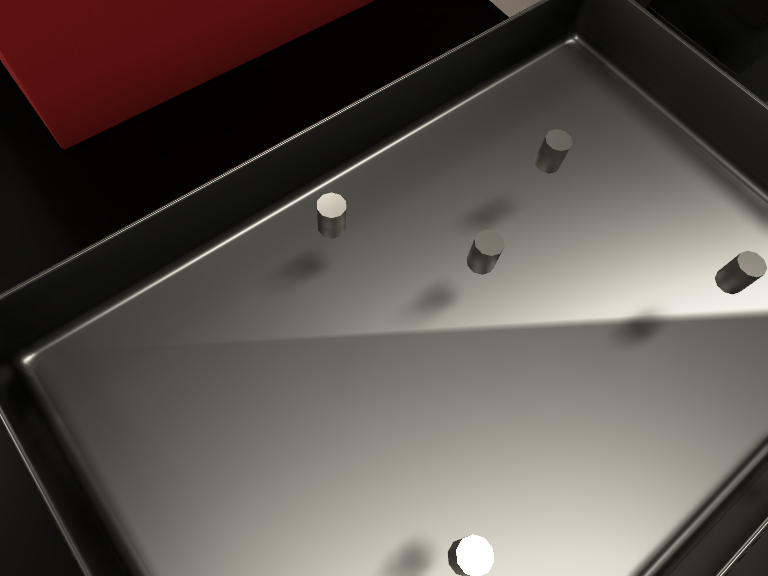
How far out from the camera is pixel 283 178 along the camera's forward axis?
28.9cm

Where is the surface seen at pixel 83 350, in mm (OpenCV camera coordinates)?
(-132, 27, 263)

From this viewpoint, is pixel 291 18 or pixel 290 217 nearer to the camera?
pixel 290 217

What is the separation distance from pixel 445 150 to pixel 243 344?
0.150 metres

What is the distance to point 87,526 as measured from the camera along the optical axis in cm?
21.4

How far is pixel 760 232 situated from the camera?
31.7 cm

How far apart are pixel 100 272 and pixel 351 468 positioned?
0.134 m

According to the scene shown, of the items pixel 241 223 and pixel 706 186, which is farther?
pixel 706 186

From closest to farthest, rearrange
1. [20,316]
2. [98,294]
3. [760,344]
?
[20,316], [98,294], [760,344]

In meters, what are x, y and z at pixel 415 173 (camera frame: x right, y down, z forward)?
(0.017, -0.061, 0.318)

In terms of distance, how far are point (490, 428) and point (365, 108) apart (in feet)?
0.525

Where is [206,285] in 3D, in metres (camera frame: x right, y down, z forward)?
(-0.083, -0.001, 0.281)

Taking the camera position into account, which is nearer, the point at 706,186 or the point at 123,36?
the point at 123,36

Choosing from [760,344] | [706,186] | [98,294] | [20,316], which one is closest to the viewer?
[20,316]

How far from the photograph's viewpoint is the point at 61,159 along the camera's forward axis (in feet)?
1.019

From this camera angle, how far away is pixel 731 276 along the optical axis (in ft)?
0.802

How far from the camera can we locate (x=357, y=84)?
0.348m

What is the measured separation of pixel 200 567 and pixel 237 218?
0.501 feet

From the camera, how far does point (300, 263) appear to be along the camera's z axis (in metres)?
0.290

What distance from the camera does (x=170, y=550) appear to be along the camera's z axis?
0.760ft

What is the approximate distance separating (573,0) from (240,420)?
291mm

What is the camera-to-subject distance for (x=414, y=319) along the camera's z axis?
0.923ft

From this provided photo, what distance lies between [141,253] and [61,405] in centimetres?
7.2
